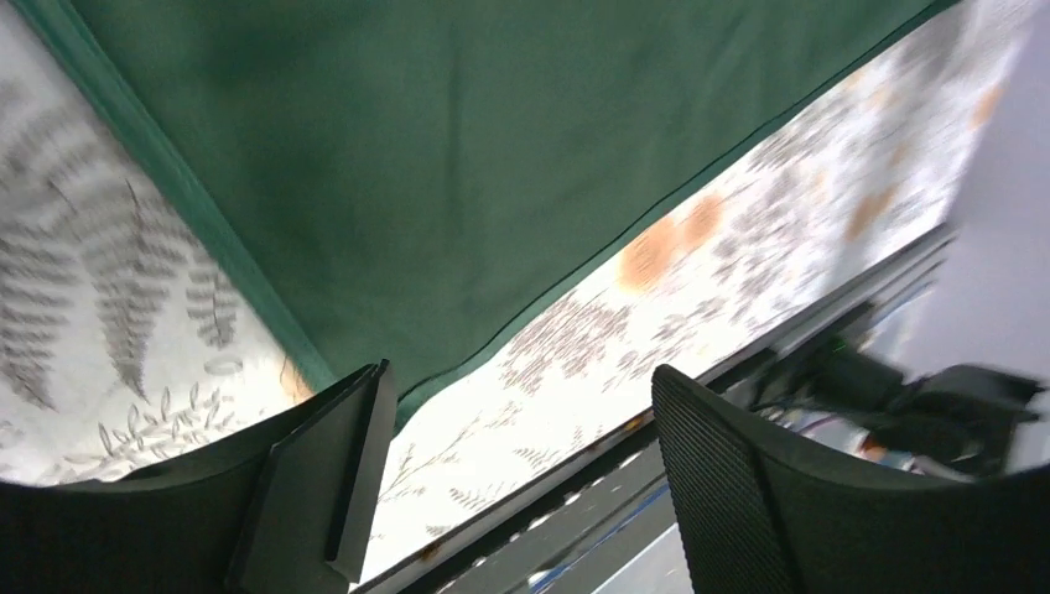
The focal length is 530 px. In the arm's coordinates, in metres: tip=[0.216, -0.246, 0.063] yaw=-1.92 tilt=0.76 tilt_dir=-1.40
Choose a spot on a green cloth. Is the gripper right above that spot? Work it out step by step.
Green cloth: at (410, 155)
Where the gripper would land: (427, 300)
Error right in the image ~ -0.001 m
Error up in the image ~ 0.050 m
Image right, in the arm's axes = (cos(yaw), sin(yaw)) = (cos(-1.92), sin(-1.92)) = (-0.342, -0.940)
Image up, in the arm's axes = (-sin(yaw), cos(yaw)) = (0.940, -0.342)
Move = error right * image right + error up * image up = -0.001 * (-0.342, -0.940) + 0.050 * (0.940, -0.342) = (0.047, -0.016) m
Target = tip + move = (0.216, -0.246) + (0.047, -0.016) = (0.263, -0.262) m
Length of the move = sqrt(0.047**2 + (-0.016)**2) = 0.050 m
Lined up (within 0.02 m)? 0.050 >= 0.02, so no
